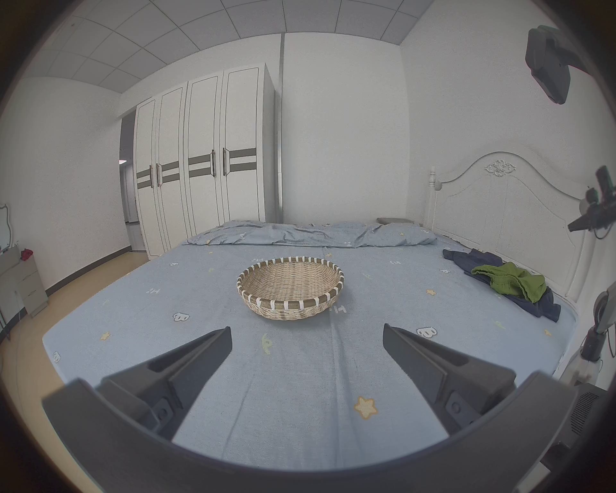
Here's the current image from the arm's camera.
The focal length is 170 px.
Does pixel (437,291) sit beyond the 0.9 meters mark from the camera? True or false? false
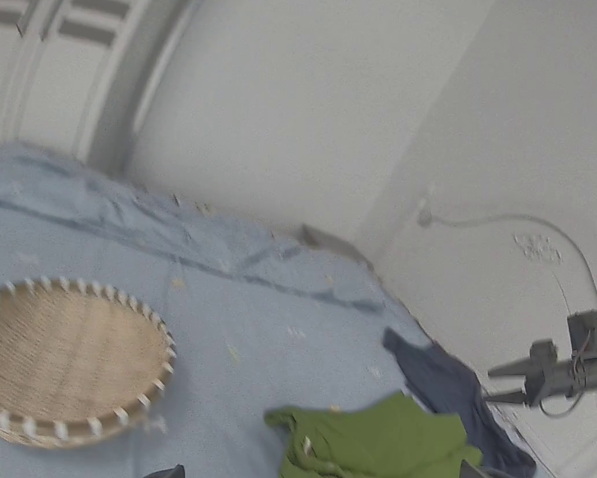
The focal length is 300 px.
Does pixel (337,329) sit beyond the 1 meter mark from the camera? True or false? false
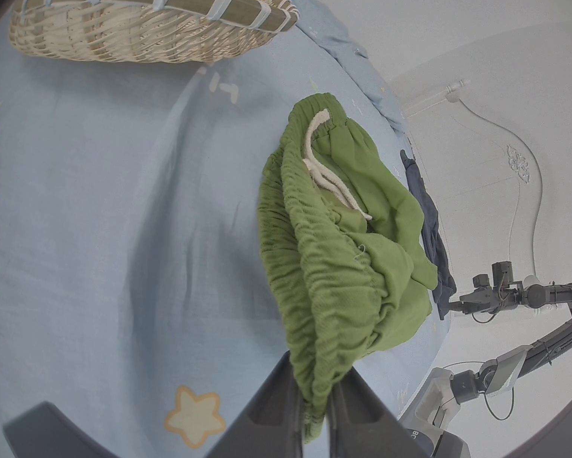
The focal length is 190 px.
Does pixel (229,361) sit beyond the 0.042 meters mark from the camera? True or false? true
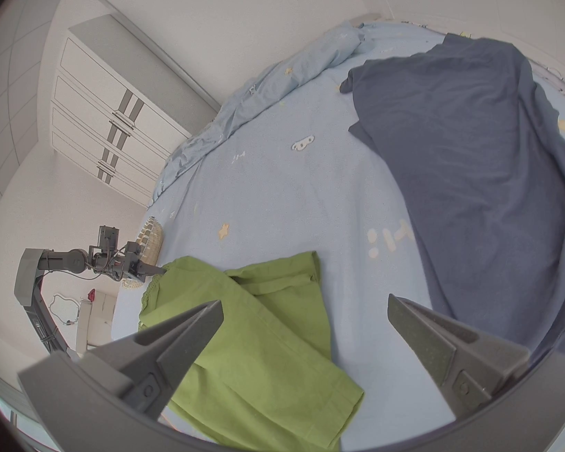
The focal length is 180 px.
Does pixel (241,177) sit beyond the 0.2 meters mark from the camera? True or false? true
